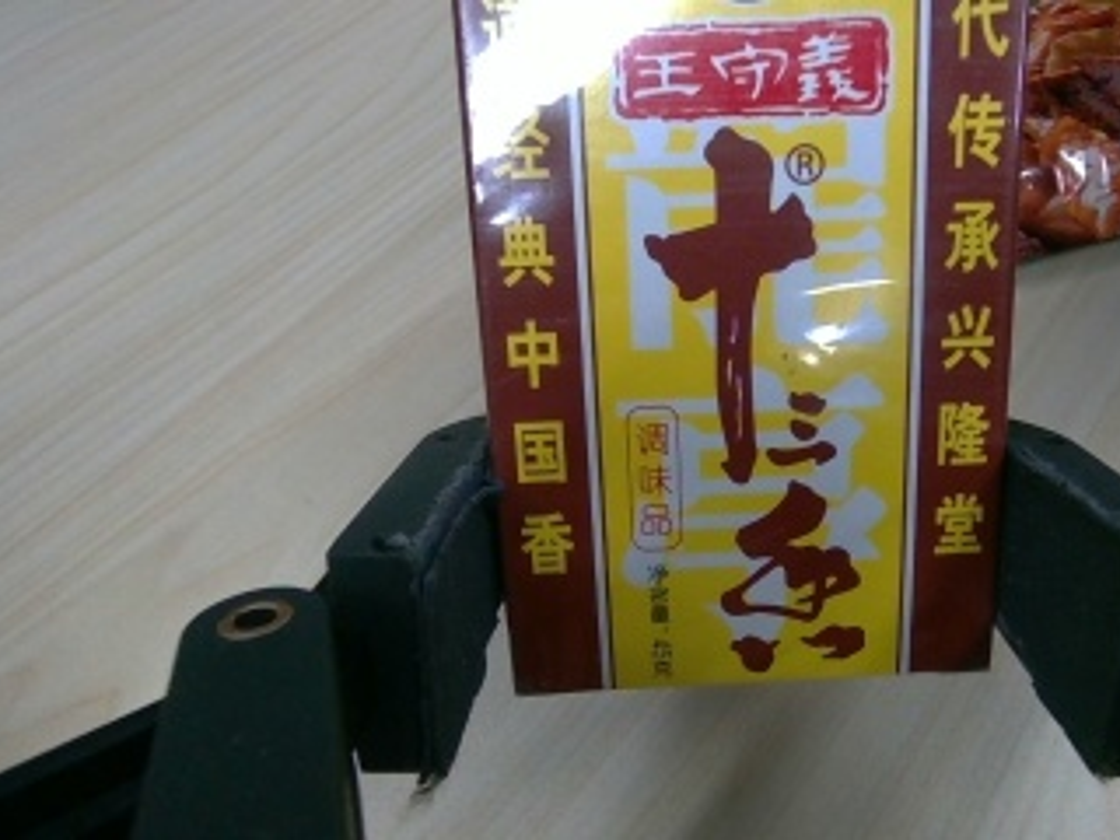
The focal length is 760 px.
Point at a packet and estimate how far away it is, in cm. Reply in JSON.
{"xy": [740, 166], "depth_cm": 7.6}
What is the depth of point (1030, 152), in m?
0.199
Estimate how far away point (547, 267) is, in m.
0.079
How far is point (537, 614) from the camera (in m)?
0.086
